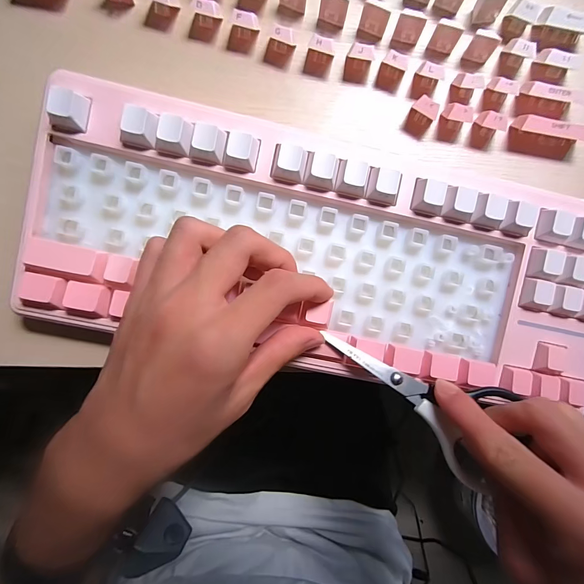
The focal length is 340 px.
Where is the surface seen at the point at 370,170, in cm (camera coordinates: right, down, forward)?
(4.5, -6.8, 19.3)

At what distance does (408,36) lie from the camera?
23.2 centimetres

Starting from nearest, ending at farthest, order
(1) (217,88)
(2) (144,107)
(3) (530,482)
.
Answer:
1. (3) (530,482)
2. (2) (144,107)
3. (1) (217,88)

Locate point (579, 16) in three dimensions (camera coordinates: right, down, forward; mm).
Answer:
(192, -183, 227)

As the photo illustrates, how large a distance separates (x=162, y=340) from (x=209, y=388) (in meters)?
0.029

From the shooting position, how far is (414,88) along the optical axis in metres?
0.240

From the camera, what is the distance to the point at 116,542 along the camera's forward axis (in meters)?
0.209

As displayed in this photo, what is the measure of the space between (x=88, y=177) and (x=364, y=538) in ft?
1.399

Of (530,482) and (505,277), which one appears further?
(505,277)

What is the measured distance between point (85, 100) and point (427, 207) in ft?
0.648

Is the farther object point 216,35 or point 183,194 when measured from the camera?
point 216,35

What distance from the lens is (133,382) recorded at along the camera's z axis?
5.83 inches

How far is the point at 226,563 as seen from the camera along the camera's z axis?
1.085 ft

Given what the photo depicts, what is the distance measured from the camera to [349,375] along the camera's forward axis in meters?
0.204

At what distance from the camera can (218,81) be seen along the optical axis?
0.231 metres

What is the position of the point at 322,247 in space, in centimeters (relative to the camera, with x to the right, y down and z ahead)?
(2.0, -2.6, 21.0)

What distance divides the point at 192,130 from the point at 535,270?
0.214m

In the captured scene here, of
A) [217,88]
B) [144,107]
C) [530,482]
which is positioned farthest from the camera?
[217,88]

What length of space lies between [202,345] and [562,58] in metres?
0.293

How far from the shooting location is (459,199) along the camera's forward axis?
7.65 inches

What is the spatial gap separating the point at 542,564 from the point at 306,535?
0.274 metres

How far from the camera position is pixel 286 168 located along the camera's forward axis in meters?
0.193
